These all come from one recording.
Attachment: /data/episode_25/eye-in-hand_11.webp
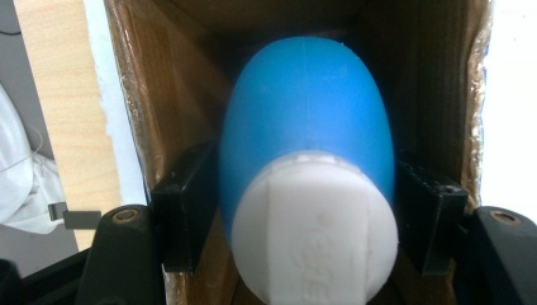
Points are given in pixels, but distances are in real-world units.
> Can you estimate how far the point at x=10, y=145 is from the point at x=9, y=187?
0.16 meters.
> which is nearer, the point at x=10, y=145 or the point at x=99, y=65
The point at x=99, y=65.
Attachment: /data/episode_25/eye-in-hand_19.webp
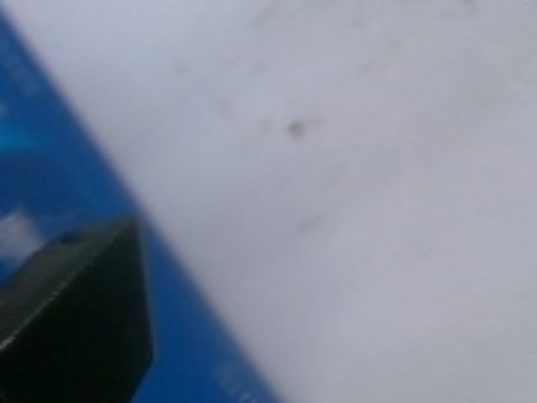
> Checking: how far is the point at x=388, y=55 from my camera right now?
0.28 meters.
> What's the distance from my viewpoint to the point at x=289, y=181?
0.29 meters.
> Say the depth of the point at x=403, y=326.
0.28 meters.
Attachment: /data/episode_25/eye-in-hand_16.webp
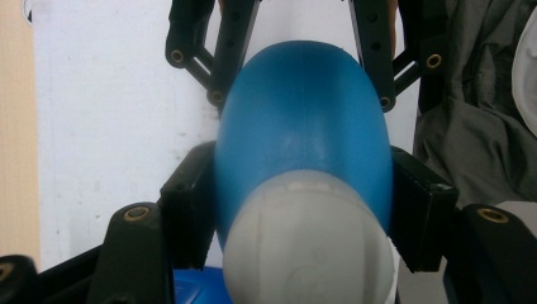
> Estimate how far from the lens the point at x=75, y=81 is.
0.37 meters.
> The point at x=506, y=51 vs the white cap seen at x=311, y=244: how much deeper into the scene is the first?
0.35 meters.
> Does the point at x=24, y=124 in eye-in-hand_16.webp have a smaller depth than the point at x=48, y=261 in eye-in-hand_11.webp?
Yes.
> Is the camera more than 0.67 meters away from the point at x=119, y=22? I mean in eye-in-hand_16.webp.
No.
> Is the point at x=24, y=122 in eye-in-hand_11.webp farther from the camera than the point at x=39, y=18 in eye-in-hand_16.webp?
Yes.
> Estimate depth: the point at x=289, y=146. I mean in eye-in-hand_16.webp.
0.06 meters.
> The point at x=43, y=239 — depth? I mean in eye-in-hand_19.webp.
0.22 meters.
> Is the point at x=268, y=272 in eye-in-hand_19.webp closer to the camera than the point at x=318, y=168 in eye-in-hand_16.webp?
No.
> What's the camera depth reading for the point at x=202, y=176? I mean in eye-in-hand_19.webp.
0.30 meters.
